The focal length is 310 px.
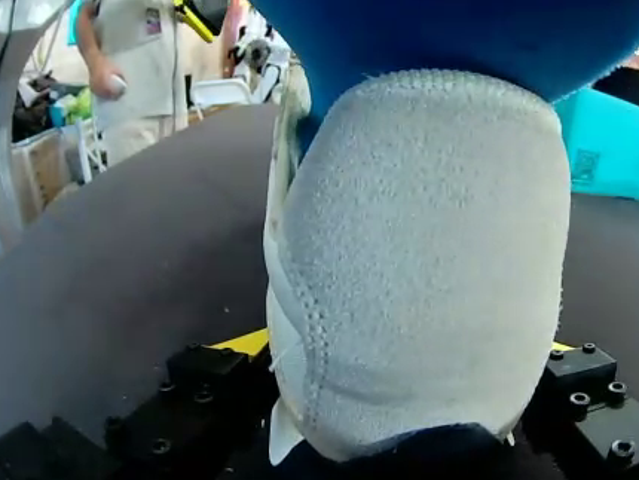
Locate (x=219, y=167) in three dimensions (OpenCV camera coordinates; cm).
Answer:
(-13.1, -8.9, 38.0)

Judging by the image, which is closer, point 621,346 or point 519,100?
point 519,100

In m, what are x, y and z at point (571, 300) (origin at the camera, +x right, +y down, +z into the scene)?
(0.159, 0.044, 0.152)

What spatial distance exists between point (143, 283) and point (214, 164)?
0.24 m

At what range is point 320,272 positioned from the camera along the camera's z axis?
0.181 ft

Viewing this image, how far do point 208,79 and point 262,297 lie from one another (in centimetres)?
427.4

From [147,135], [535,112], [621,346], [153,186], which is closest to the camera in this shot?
[535,112]

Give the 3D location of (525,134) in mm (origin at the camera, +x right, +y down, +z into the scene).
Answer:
(35, -18, 43)

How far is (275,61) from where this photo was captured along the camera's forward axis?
2723mm

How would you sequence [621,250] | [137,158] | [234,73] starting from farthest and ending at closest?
[234,73] > [137,158] > [621,250]

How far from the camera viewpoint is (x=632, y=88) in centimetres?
290.4

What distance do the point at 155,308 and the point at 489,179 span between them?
18.8 centimetres

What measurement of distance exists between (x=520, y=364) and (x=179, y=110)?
107.7 centimetres

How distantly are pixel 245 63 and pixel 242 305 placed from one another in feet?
13.80

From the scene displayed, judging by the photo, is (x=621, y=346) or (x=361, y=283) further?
(x=621, y=346)

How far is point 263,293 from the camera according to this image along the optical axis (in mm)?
183

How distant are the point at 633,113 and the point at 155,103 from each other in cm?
113.5

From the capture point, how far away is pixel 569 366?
5.7cm

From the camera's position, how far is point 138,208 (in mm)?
286

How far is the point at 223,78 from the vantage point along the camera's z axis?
3895 mm

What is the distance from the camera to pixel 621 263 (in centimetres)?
17.4

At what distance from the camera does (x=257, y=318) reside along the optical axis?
0.17 meters

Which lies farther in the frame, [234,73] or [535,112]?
[234,73]
